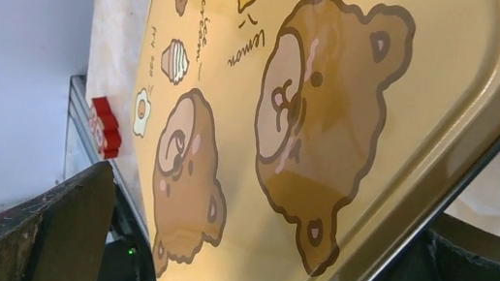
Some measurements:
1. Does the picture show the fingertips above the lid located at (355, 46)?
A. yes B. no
B
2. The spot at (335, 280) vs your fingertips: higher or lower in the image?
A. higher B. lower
B
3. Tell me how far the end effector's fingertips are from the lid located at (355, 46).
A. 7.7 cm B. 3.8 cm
A
